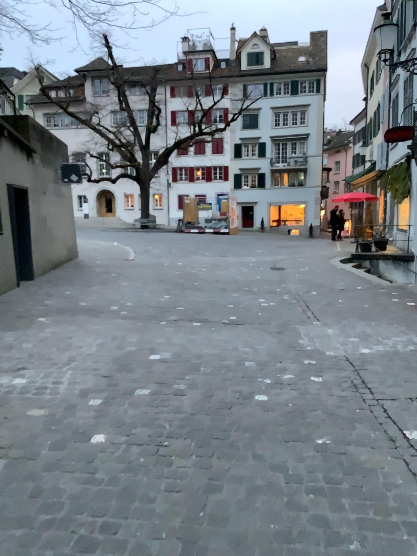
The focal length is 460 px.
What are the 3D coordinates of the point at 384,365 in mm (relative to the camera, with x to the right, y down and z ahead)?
(1596, 839, 4184)

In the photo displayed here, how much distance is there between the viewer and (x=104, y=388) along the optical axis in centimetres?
348

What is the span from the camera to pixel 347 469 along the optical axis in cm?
244

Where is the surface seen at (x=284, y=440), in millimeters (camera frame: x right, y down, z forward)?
(453, 996, 2732)

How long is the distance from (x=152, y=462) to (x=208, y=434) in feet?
1.48

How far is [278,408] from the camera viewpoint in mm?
3207

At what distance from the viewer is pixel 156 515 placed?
204cm

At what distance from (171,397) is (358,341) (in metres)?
2.45

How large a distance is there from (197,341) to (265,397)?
1.54 m

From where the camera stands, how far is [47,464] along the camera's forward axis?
2.41 metres

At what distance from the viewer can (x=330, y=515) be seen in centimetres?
206

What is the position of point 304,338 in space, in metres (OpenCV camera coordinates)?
(1.04, 0.72, 4.99)

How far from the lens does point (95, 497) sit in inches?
84.6

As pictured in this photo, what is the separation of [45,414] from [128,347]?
1584 millimetres

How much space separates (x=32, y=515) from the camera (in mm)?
2021

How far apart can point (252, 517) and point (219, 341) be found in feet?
9.30

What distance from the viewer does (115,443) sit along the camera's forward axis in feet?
8.73
